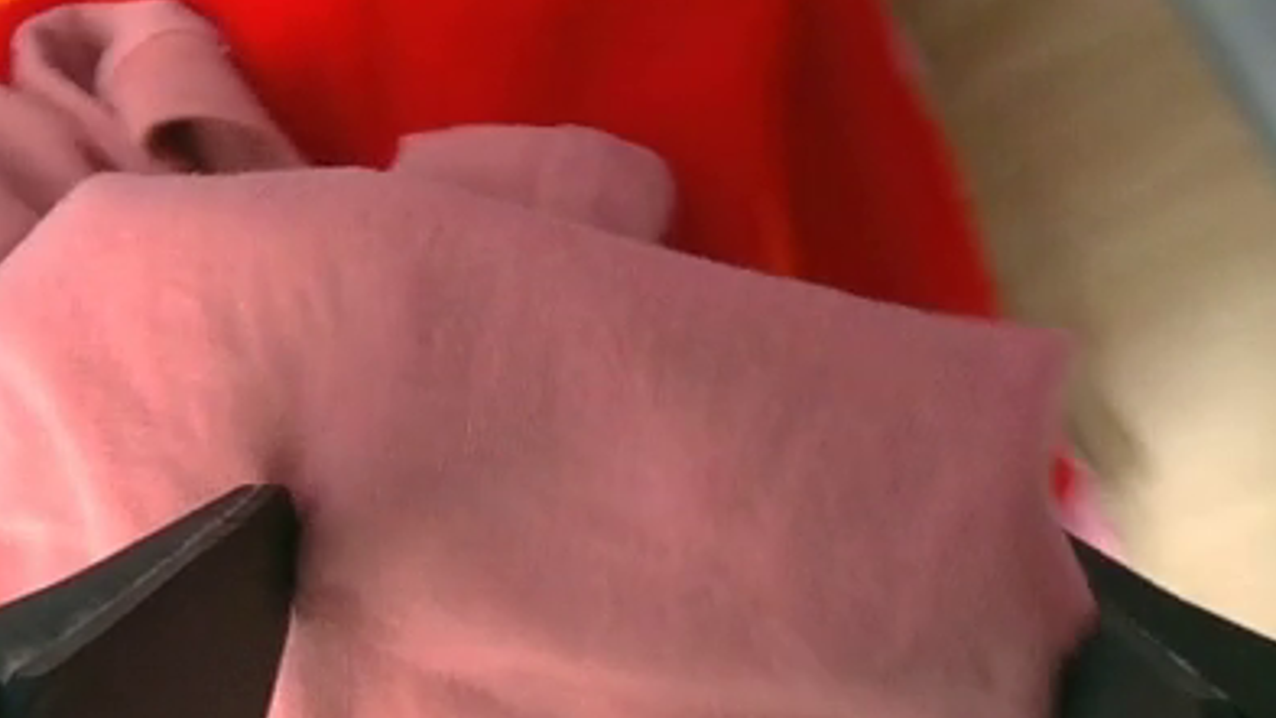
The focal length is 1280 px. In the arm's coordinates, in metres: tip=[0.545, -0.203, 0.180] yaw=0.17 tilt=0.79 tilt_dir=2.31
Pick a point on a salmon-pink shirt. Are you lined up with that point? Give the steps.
Salmon-pink shirt: pixel (569, 544)
Spot straight below the gripper: (614, 532)
Gap right in the picture ≈ 0.007 m (measured in the arm's xy plane; from this camera angle, the point appears left of the landing spot)
Gap up in the picture ≈ 0.007 m
Picture right, in the arm's axes = (cos(yaw), sin(yaw)) = (cos(0.17), sin(0.17)) = (0.986, 0.169)
Picture up, in the arm's axes = (-sin(yaw), cos(yaw)) = (-0.169, 0.986)
Move = gap right × picture right + gap up × picture up = 0.007 × (0.986, 0.169) + 0.007 × (-0.169, 0.986) = (0.006, 0.008) m
Goal = tip + move = (0.545, -0.203) + (0.006, 0.008) = (0.551, -0.195) m
Distance to move = √(0.006² + 0.008²) = 0.010 m
Lined up (within 0.02 m)? 0.010 < 0.02, so yes
